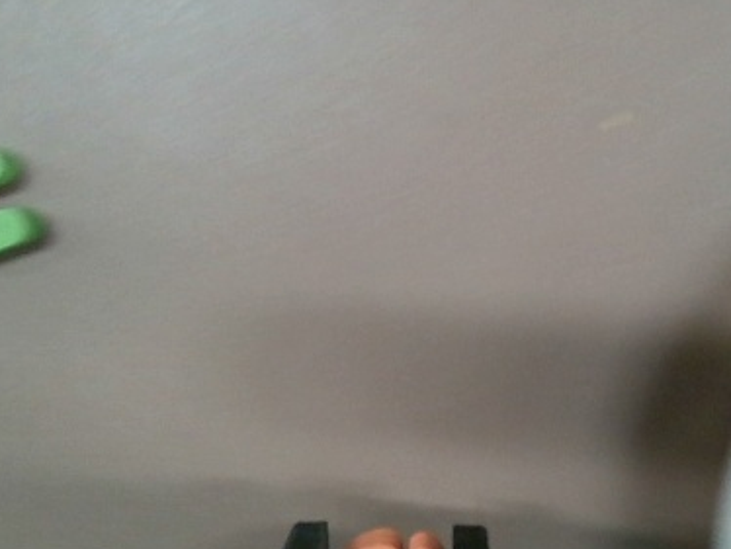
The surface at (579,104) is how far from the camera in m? 0.175
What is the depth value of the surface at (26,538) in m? 0.197
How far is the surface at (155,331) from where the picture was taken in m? 0.189
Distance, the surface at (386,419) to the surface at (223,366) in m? 0.042
